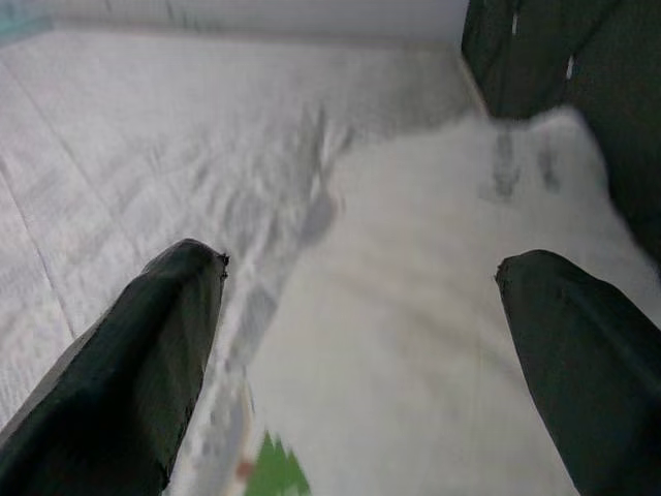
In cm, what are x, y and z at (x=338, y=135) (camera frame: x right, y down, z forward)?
(0.9, -19.0, 75.0)

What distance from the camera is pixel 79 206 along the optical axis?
583mm

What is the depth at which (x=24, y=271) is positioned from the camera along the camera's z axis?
1.600 feet

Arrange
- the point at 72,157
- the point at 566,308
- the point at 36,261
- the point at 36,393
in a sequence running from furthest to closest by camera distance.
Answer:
the point at 72,157, the point at 36,261, the point at 566,308, the point at 36,393

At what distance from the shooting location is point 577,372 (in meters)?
0.074

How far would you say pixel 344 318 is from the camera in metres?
0.269

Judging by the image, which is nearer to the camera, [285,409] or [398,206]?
[285,409]

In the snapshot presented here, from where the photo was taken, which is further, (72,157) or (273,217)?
(72,157)

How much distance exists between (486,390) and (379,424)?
0.185 feet

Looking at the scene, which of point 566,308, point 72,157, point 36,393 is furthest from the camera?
point 72,157

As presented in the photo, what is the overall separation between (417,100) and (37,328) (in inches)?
29.41

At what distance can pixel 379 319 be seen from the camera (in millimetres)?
258

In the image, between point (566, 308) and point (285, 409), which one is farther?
point (285, 409)

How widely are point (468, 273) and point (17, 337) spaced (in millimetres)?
436

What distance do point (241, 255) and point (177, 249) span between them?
0.436 metres

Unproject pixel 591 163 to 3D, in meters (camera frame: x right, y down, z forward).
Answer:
(0.245, -0.076, 0.402)

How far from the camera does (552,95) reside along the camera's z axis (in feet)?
1.804

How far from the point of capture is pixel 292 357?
10.71 inches

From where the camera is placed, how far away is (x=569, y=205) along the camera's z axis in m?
0.329

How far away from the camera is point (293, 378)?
0.845ft

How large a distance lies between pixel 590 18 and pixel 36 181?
75.9 cm

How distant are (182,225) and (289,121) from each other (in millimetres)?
329

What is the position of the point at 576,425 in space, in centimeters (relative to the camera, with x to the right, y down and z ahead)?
(4.3, 3.2, 7.4)
